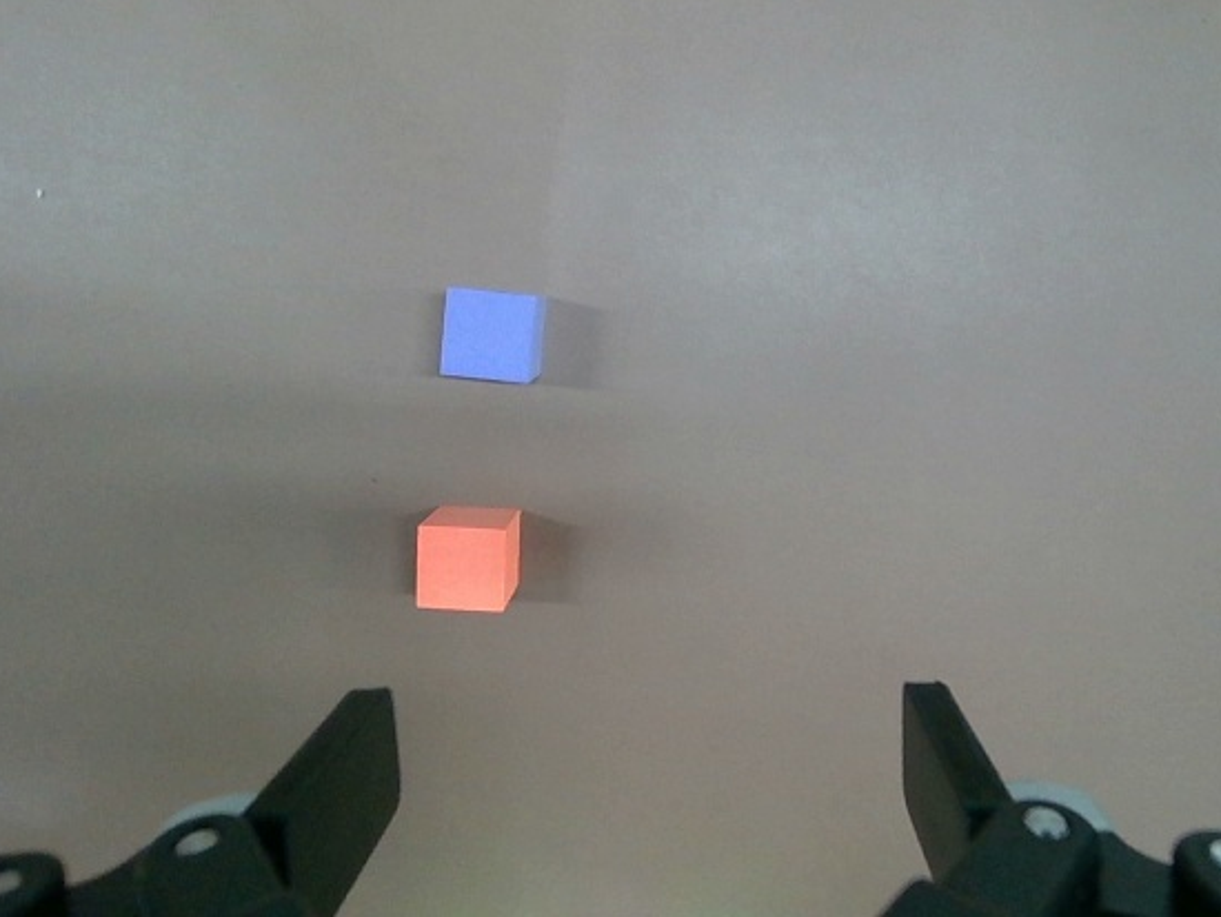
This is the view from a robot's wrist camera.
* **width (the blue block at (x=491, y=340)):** 6.6 cm
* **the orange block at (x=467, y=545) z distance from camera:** 60.2 cm
